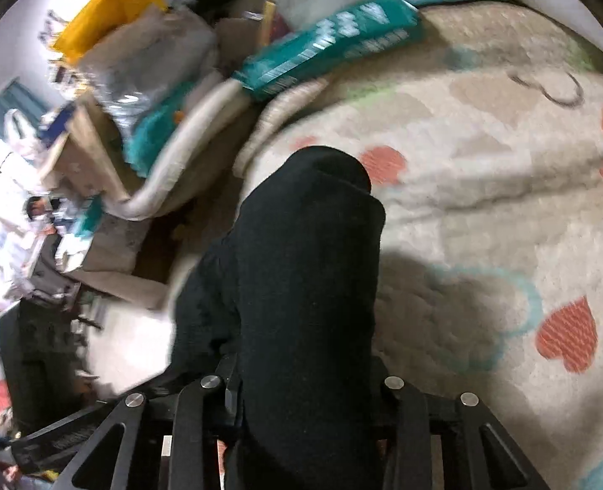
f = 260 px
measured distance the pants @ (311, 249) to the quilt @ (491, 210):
18 cm
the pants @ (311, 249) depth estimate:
10 cm
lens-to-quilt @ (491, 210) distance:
18 cm
